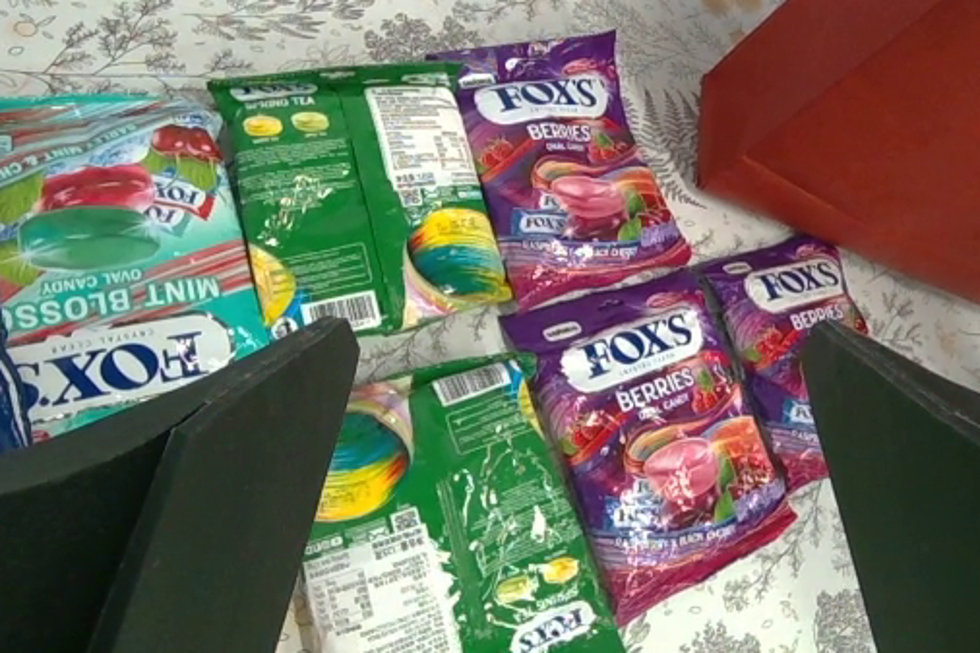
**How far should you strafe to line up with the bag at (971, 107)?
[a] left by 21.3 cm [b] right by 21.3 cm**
b

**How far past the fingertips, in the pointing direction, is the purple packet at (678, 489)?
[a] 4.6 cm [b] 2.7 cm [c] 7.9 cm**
c

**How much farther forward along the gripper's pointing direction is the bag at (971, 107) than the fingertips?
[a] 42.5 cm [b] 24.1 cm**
b

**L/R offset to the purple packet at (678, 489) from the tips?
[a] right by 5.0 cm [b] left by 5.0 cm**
a

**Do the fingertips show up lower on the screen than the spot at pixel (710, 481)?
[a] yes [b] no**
b

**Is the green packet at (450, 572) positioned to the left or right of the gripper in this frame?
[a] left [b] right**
a

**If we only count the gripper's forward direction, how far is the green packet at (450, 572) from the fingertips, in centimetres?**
2.0 cm

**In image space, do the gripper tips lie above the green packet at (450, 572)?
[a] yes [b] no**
a

